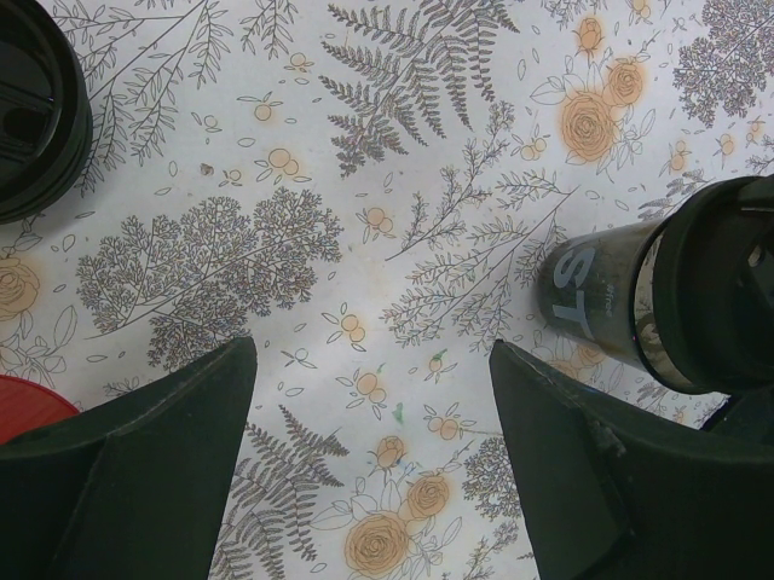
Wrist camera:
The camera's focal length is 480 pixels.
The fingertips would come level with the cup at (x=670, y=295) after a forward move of 0.036 m.
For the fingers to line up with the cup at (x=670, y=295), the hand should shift 0.115 m to the right.
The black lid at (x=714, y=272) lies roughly 0.131 m from the fingertips.
